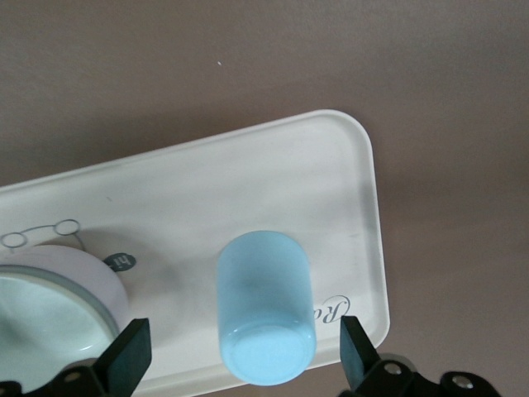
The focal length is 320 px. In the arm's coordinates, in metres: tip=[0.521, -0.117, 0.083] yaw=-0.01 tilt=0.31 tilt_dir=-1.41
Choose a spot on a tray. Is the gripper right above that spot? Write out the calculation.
Tray: pixel (162, 210)
Going straight down, the gripper lands at: (246, 292)
Offset right in the picture: about -0.060 m
Offset up in the picture: about 0.026 m
Picture right, in the arm's axes = (cos(yaw), sin(yaw)) = (cos(-0.01), sin(-0.01)) = (1.000, -0.010)
Picture up, in the arm's axes = (-sin(yaw), cos(yaw)) = (0.010, 1.000)
Move = offset right * picture right + offset up * picture up = -0.060 * (1.000, -0.010) + 0.026 * (0.010, 1.000) = (-0.060, 0.027) m
New position = tip + move = (0.521, -0.117) + (-0.060, 0.027) = (0.461, -0.090) m
Distance to move = sqrt((-0.060)^2 + 0.027^2) = 0.066 m
Lined up (within 0.02 m)? 0.066 >= 0.02, so no
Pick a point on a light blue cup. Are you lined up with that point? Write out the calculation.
Light blue cup: pixel (267, 334)
Going straight down, the gripper lands at: (246, 292)
Offset right in the picture: about 0.010 m
Offset up in the picture: about -0.012 m
Picture right, in the arm's axes = (cos(yaw), sin(yaw)) = (cos(-0.01), sin(-0.01)) = (1.000, -0.010)
Picture up, in the arm's axes = (-sin(yaw), cos(yaw)) = (0.010, 1.000)
Move = offset right * picture right + offset up * picture up = 0.010 * (1.000, -0.010) + (-0.012) * (0.010, 1.000) = (0.010, -0.012) m
New position = tip + move = (0.521, -0.117) + (0.010, -0.012) = (0.531, -0.129) m
Distance to move = sqrt(0.010^2 + (-0.012)^2) = 0.016 m
Lined up (within 0.02 m)? 0.016 < 0.02, so yes
